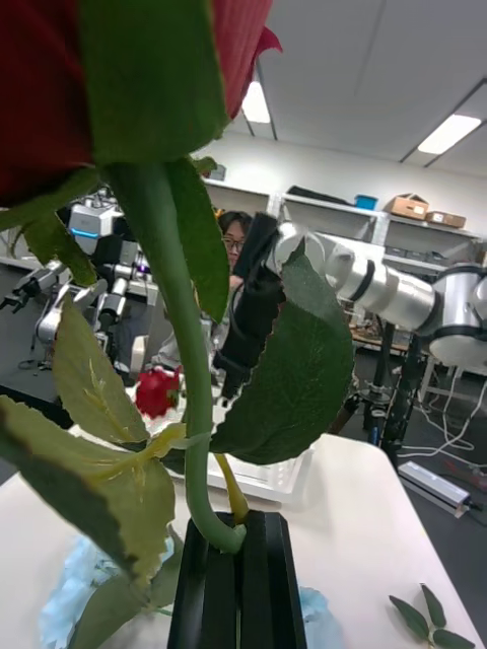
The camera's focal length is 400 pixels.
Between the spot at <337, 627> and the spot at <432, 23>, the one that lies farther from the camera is the spot at <432, 23>.
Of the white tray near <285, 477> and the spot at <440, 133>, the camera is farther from the spot at <440, 133>.
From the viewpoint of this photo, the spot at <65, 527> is 0.57 m away.
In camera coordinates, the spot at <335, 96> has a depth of 3.83 m.
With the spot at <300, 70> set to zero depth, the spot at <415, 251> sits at 1.57 m.
